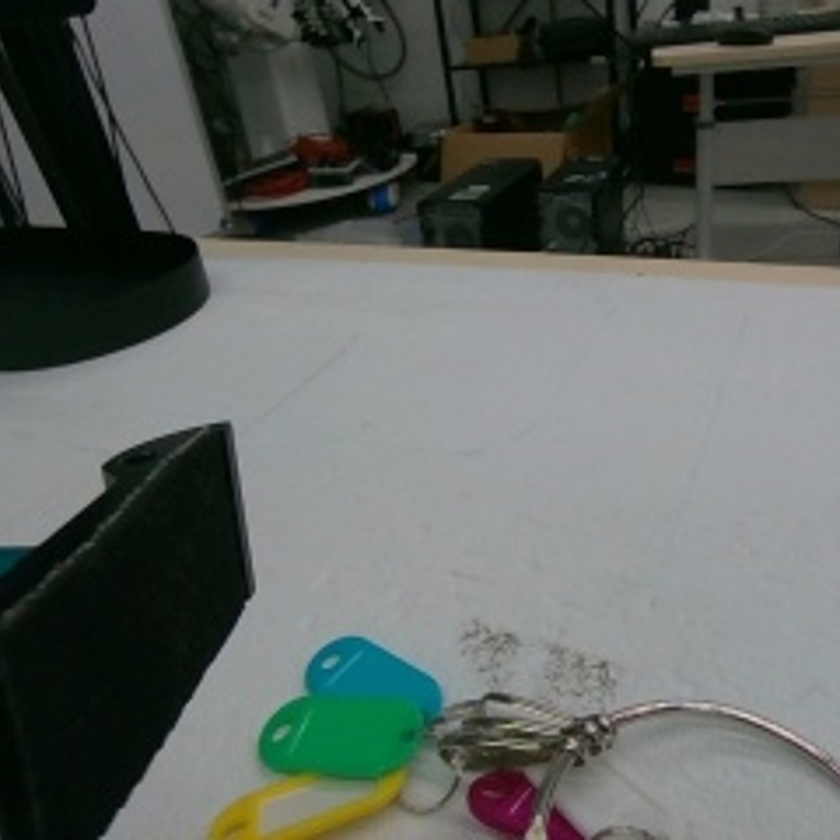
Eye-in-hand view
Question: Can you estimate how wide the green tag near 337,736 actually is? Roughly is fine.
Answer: That'd be about 2 centimeters.

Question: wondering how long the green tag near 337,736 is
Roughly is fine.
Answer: Roughly 4 centimeters.

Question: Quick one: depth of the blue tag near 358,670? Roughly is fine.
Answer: 22 centimeters or so.

